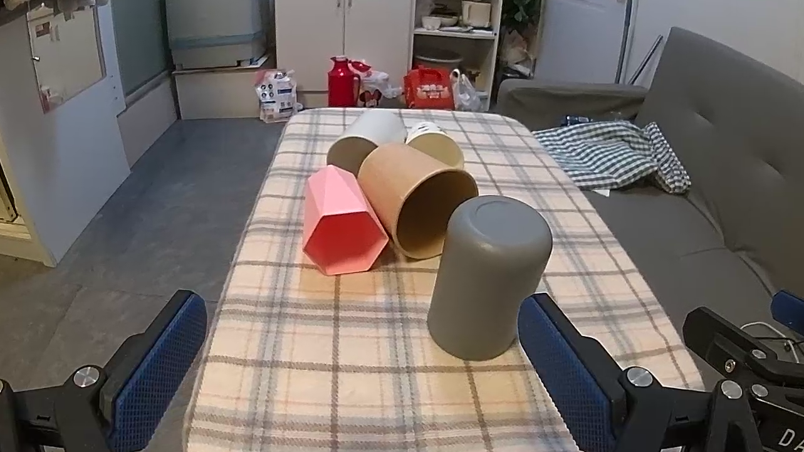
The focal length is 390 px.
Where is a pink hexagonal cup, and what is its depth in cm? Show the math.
Pixel: (345, 236)
Endpoints: (303, 241), (369, 205)
Span in the image = √((369 - 303)² + (241 - 205)²) = 75 px
Real span ≈ 6.0 cm
Distance = focal length × real span / span in the image = 390 × 6.0 / 75 = 31.2 cm
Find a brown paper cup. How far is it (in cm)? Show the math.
Pixel: (398, 182)
Endpoints: (387, 231), (432, 158)
Span in the image = √((432 - 387)² + (231 - 158)²) = 86 px
Real span ≈ 7.3 cm
Distance = focal length × real span / span in the image = 390 × 7.3 / 86 = 33.1 cm
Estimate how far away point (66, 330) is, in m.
0.75
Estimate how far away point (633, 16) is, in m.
1.15
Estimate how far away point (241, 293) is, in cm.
29.8
